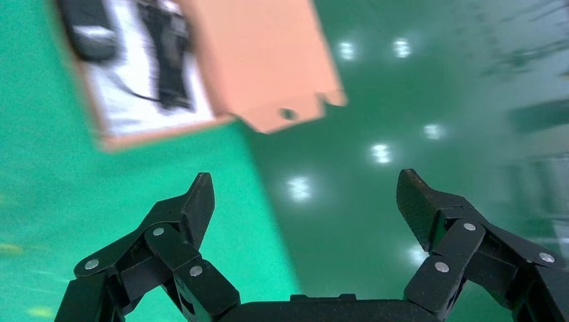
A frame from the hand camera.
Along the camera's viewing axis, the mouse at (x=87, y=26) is 389 millimeters out.
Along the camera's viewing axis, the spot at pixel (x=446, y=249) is 88 millimeters out.
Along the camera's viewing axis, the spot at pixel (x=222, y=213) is 456 millimeters out.
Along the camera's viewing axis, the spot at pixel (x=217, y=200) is 457 millimeters out.
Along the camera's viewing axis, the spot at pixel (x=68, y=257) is 342 millimeters out.
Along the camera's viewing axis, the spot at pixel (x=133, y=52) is 419 millimeters out.
